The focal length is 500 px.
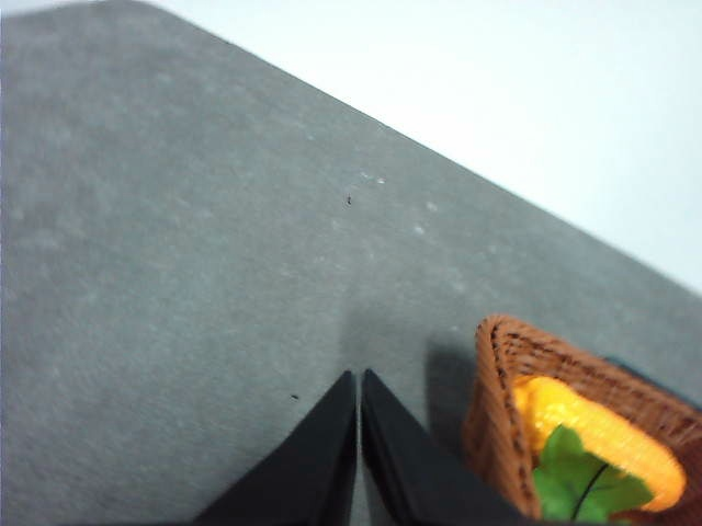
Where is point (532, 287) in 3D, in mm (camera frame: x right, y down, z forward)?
(178, 27, 532)

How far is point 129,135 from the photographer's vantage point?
388 millimetres

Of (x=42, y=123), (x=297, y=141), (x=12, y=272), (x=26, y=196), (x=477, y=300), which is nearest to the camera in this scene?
(x=12, y=272)

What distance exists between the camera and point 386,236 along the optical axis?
1.525ft

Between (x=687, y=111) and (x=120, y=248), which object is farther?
(x=687, y=111)

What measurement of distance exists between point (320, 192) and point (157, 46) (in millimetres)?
266

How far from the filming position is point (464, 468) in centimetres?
8.2

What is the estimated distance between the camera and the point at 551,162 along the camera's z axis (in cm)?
74.2

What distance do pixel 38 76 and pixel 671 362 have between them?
671 mm

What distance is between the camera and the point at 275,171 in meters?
0.459

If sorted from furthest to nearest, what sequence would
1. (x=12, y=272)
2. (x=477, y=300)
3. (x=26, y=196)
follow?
(x=477, y=300) → (x=26, y=196) → (x=12, y=272)

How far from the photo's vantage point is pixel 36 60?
407mm

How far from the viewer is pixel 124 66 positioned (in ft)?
1.556

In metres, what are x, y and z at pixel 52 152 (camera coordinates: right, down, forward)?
(-0.206, -0.072, 0.330)

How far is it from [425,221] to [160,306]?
31.9 centimetres

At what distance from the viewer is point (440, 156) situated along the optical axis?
0.738 m

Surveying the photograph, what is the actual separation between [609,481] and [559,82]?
588 millimetres

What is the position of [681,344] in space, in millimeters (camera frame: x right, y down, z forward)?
(387, 101, 613)

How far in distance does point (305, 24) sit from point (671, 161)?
55.4 centimetres

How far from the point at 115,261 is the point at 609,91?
65.8 cm

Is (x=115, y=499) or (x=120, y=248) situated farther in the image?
(x=120, y=248)

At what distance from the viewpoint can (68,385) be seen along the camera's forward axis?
0.217 metres

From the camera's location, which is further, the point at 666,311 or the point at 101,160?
the point at 666,311
